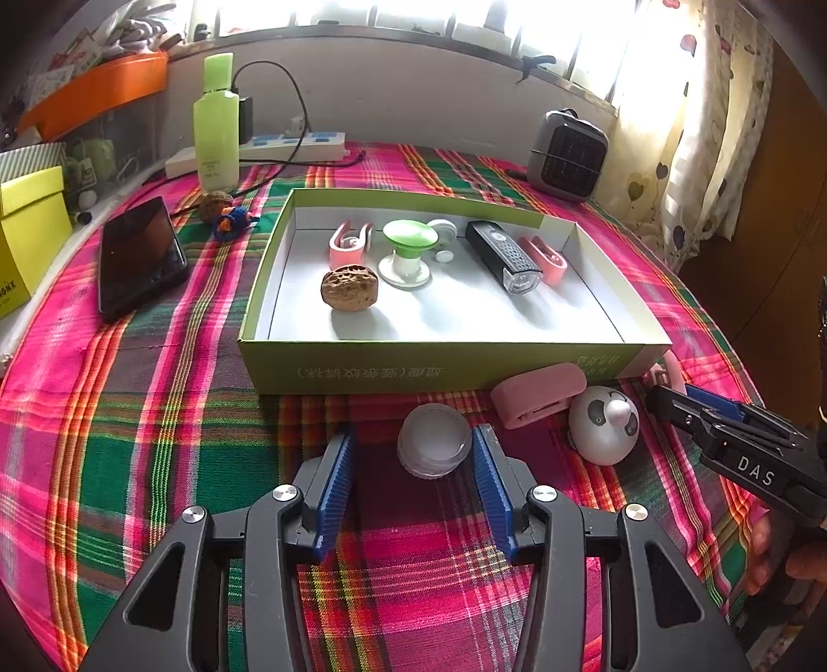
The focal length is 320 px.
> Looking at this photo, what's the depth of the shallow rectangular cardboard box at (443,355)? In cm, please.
12.5 centimetres
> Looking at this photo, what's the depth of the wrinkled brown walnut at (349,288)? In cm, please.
15.2 centimetres
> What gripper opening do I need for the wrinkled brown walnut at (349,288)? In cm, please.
2.9 centimetres
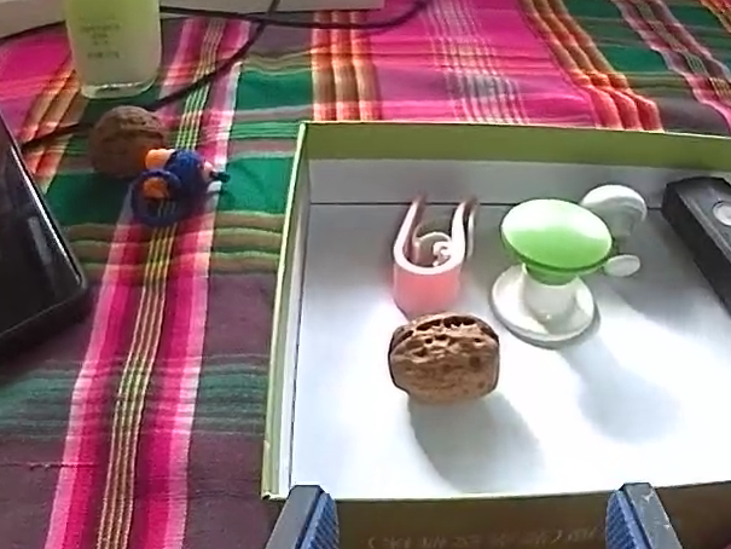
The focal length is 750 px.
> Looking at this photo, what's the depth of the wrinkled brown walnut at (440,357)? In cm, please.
19.0 centimetres
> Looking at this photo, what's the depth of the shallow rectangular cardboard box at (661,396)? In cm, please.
21.8 centimetres
